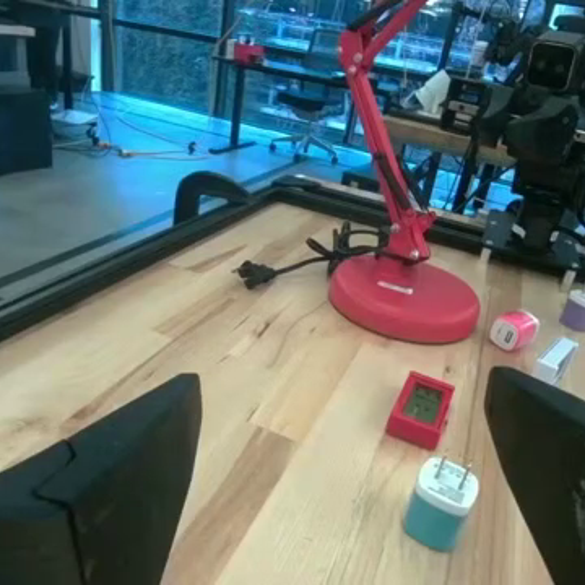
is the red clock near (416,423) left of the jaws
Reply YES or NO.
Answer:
NO.
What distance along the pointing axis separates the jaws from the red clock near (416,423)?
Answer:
Roughly 198 mm ahead of the tips.
